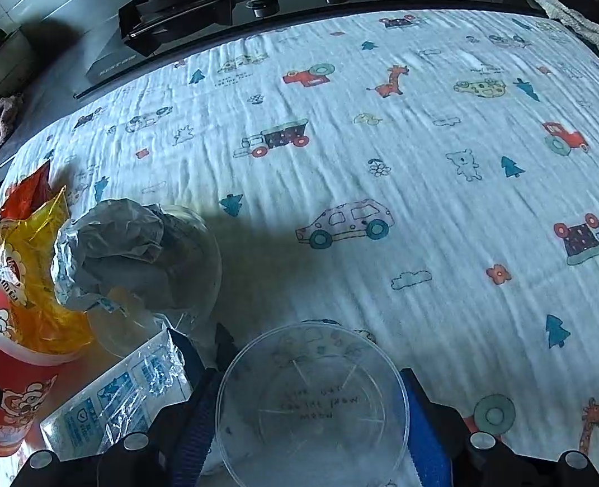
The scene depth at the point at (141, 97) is 33.2 centimetres.
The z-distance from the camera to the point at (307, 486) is 12.3 centimetres.
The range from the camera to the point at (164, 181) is 24.7 centimetres.
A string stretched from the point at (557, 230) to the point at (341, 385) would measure 15.7 centimetres.
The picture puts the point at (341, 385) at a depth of 14.3 centimetres.
